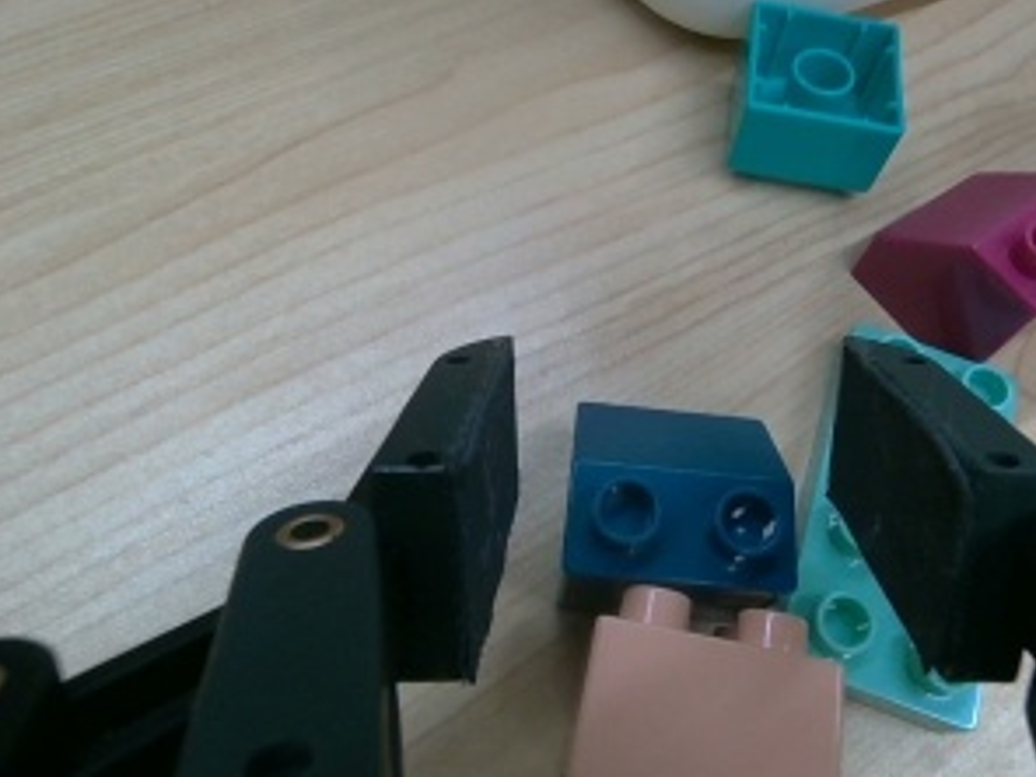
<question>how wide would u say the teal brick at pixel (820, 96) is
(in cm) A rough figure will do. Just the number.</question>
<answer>3</answer>
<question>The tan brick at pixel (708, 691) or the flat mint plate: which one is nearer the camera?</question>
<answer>tan brick</answer>
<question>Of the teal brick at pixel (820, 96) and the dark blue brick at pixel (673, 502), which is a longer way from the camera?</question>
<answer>teal brick</answer>
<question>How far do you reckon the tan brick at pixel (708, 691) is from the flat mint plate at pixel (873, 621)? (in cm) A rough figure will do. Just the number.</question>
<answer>4</answer>
